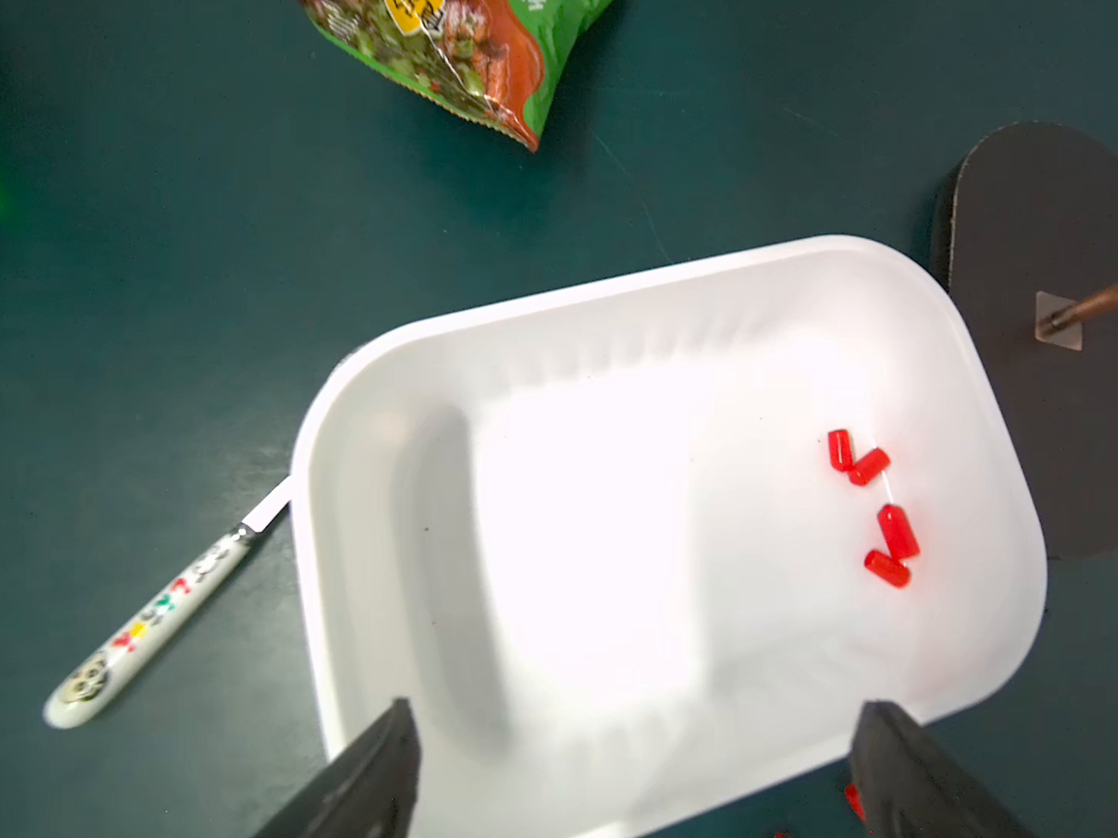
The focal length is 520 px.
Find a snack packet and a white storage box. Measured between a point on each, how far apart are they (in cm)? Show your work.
Snack packet: at (479, 51), depth ≈ 22.1 cm
White storage box: at (587, 535), depth ≈ 23.7 cm
Offset in the image plane ≈ 20.0 cm
Depth offset = 23.7 - 22.1 = 1.6 cm
Distance = √(offset in the image plane² + depth offset²) = √(20.0² + 1.6²) = 20.1 cm
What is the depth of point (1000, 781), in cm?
23.7
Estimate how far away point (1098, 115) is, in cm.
33.4
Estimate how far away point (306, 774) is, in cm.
20.6
